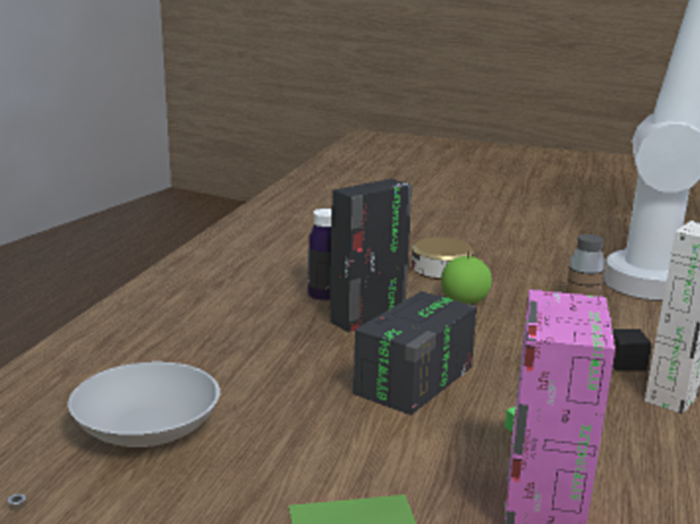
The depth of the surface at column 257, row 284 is 44.7 inches.
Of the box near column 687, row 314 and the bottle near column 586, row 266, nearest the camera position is the box.
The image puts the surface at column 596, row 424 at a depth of 24.2 inches.
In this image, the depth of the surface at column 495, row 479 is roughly 28.9 inches.
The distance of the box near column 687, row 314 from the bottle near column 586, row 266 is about 9.5 inches.
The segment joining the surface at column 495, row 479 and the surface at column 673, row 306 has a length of 9.9 inches.
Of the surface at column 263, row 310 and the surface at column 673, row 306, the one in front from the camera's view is the surface at column 673, row 306.
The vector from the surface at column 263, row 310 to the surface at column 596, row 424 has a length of 20.9 inches.
